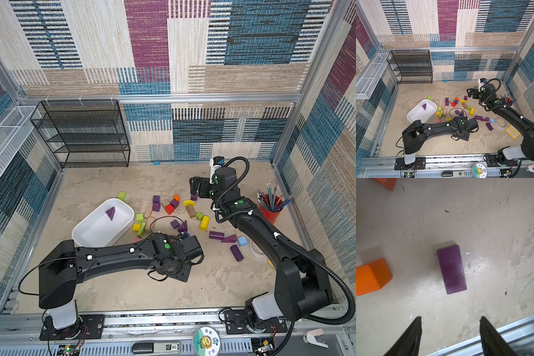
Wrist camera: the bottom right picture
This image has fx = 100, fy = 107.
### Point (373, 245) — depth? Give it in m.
Roughly 0.133 meters.

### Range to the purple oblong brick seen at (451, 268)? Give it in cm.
Roughly 12.7 centimeters.

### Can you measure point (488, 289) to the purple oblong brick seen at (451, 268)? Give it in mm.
Roughly 70 millimeters.

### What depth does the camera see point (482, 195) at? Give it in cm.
Roughly 11.7 centimeters.

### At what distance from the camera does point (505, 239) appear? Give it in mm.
Roughly 131 millimeters.

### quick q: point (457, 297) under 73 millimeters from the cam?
Nope.

